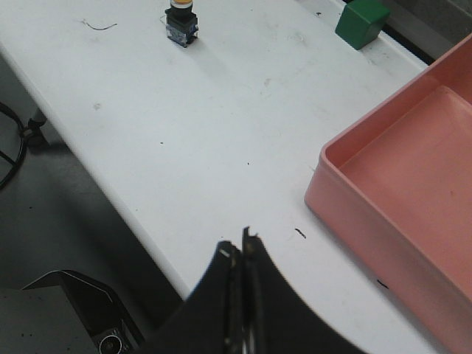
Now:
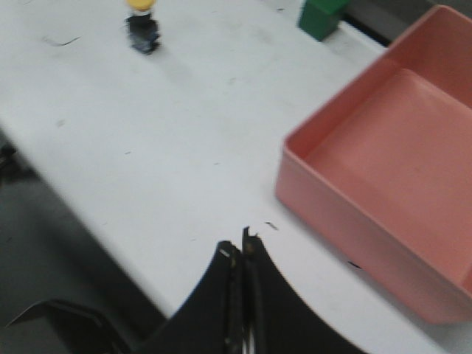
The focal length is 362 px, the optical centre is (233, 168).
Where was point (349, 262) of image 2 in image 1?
[376, 280]
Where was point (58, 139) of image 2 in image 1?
[95, 122]
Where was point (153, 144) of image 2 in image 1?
[186, 137]
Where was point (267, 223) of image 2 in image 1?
[296, 230]
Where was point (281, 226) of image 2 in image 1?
[308, 234]
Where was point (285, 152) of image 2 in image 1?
[322, 158]
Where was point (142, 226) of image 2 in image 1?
[170, 218]
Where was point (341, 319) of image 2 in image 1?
[360, 335]
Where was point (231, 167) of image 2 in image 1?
[262, 169]
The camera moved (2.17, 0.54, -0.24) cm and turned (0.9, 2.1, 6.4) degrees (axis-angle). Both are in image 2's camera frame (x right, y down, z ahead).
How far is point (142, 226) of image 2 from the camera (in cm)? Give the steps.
Same point in image 1: (170, 218)
Lens distortion: small
With the camera's turn undone = (170, 218) rotated by (-0.9, -2.1, -6.4) degrees = (162, 232)
Parallax in x = 162 - 142 = 20 px
Pixels from centre = 162 - 233 = -71 px
Depth = (focal length * move right - pixels from centre * move ahead) / parallax = (362 * 2.17 - (-71) * (-0.24)) / 20 = (785.54 - 17.04) / 20 = 768.5 / 20 = 38.4 cm
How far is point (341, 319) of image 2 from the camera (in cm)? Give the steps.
Same point in image 1: (360, 335)
Lens distortion: small
With the camera's turn undone = (360, 335) rotated by (-0.9, -2.1, -6.4) degrees = (364, 325)
Parallax in x = 364 - 341 = 23 px
Pixels from centre = 364 - 233 = 131 px
Depth = (focal length * move right - pixels from centre * move ahead) / parallax = (362 * 2.17 - 131 * (-0.24)) / 23 = (785.54 - (-31.44)) / 23 = 816.98 / 23 = 35.5 cm
